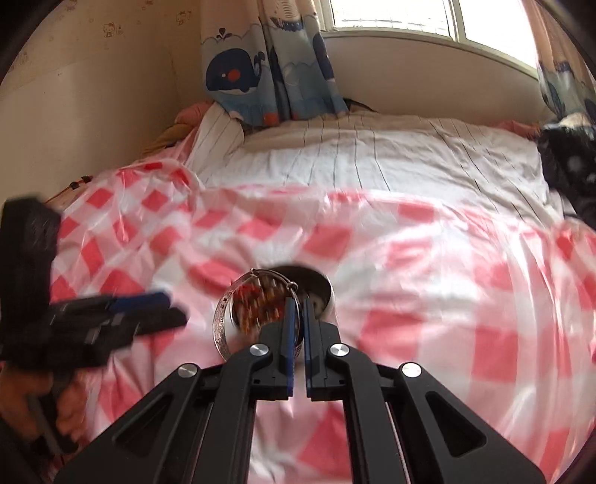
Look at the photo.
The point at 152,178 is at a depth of 48.0 centimetres.
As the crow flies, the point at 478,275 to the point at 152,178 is 67.8 centimetres.
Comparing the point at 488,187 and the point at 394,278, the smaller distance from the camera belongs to the point at 394,278.
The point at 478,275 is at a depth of 20.7 centimetres.
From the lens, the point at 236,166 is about 63.1 centimetres away.
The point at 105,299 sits 14.7 centimetres from the camera.
